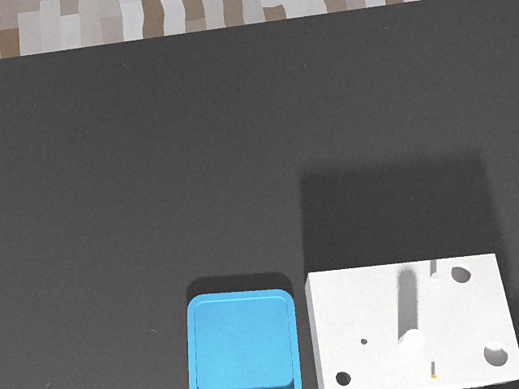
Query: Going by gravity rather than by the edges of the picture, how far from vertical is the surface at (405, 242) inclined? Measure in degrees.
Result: roughly 90°
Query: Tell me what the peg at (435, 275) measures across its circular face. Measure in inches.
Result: roughly 0.3 inches
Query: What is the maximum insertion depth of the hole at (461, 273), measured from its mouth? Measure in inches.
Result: roughly 0.6 inches
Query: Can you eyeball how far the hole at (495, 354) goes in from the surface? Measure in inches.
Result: roughly 0.3 inches
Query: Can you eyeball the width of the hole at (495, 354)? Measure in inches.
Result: roughly 0.9 inches
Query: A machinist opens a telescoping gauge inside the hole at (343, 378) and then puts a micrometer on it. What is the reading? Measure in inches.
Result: roughly 0.6 inches
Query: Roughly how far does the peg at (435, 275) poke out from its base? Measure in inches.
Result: roughly 0.4 inches
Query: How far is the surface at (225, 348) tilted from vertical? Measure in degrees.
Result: roughly 90°
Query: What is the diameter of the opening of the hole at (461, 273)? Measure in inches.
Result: roughly 0.8 inches
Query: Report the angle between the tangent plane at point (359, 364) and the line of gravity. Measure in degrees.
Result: roughly 90°
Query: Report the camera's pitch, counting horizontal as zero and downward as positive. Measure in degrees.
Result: roughly 68°
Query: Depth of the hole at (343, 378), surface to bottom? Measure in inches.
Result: roughly 1.1 inches
